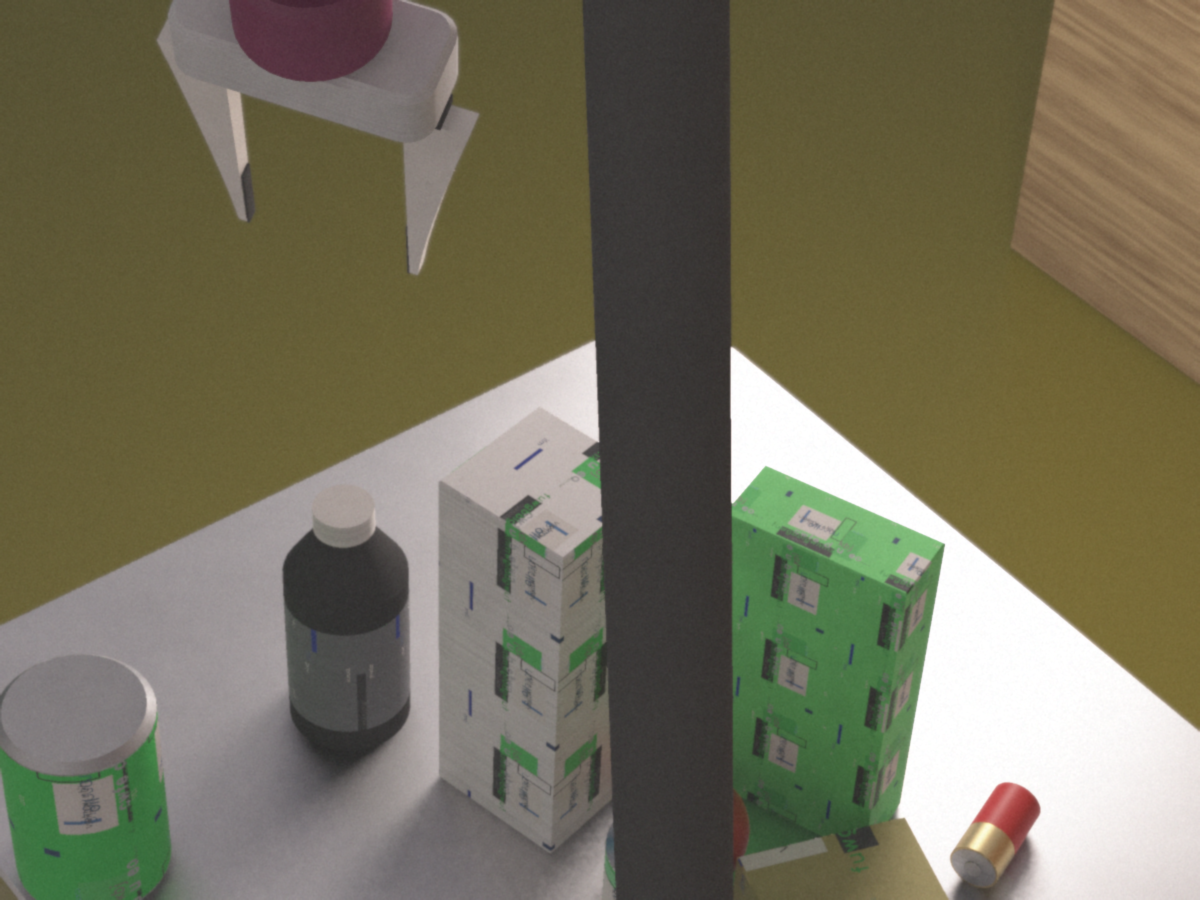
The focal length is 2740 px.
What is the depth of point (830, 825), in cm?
134.4
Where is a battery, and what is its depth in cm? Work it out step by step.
Pixel: (995, 834)
Edges: (965, 880), (1026, 788)
Size in the image = √((1026 − 965)² + (880 − 788)²) = 110 px
True size ≈ 5.6 cm
Distance = focal length × true size ÷ size in the image = 2740 × 5.6 ÷ 110 = 139.5 cm
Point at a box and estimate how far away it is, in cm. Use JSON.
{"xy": [826, 652], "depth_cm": 127.1}
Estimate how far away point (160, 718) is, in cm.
139.3
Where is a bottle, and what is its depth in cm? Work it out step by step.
Pixel: (347, 625)
Edges: (285, 619), (409, 615)
Size in the image = √((409 − 285)² + (619 − 615)²) = 124 px
True size ≈ 6.0 cm
Distance = focal length × true size ÷ size in the image = 2740 × 6.0 ÷ 124 = 132.6 cm
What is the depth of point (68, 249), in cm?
287.0
